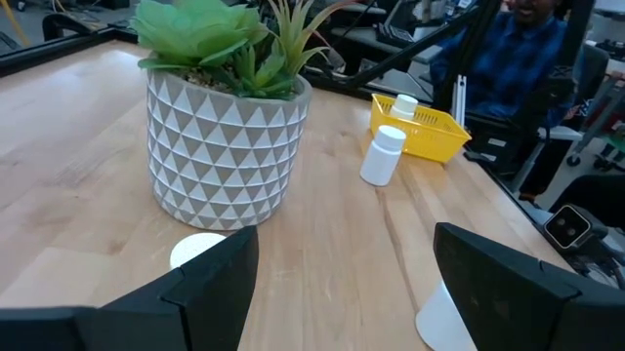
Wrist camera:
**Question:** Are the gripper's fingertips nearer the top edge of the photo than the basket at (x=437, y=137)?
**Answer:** no

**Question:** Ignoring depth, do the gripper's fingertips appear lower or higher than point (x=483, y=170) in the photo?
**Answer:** lower

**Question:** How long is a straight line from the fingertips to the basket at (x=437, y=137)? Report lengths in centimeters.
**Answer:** 43

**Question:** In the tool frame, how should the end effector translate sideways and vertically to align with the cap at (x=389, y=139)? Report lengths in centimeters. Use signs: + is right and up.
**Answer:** (8, -3)

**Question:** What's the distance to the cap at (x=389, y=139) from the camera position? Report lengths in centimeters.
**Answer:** 38

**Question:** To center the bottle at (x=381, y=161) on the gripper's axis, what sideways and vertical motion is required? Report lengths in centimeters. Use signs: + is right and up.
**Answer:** (7, -6)

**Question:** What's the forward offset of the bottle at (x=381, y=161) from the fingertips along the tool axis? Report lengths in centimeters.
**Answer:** 28

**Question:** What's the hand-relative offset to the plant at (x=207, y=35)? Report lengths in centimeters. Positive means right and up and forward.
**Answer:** (-8, 7, 13)

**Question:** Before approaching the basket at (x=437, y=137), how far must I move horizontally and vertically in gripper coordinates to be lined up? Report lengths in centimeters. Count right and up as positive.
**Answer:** (18, -5)

